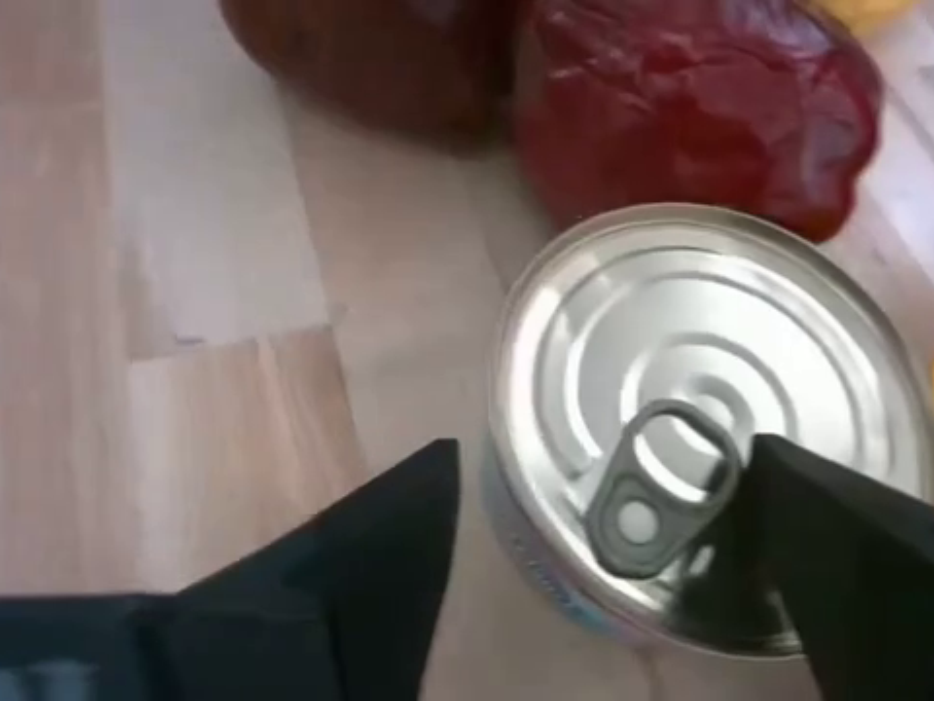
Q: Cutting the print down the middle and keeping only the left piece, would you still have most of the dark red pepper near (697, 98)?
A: No
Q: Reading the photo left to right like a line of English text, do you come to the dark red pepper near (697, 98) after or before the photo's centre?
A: After
